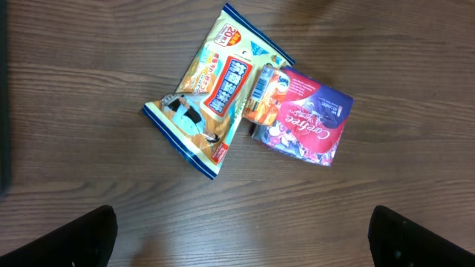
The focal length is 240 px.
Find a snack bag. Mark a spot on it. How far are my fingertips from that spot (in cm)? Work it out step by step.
Where the fingertips would meet: at (235, 219), depth: about 9.5 cm
Snack bag: at (195, 116), depth: about 33.5 cm
Forward = object depth - fingertip depth = 33.5 - 9.5 = 24.0 cm
Right of the fingertips: about -5.8 cm
Down from the fingertips: about -5.9 cm
Straight-line distance = sqrt(forward^2 + right^2 + down^2) = sqrt(24.0^2 + (-5.8)^2 + (-5.9)^2) = 25.4 cm
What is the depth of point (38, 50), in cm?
32.1
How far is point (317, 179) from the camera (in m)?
0.44
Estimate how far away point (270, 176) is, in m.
0.41
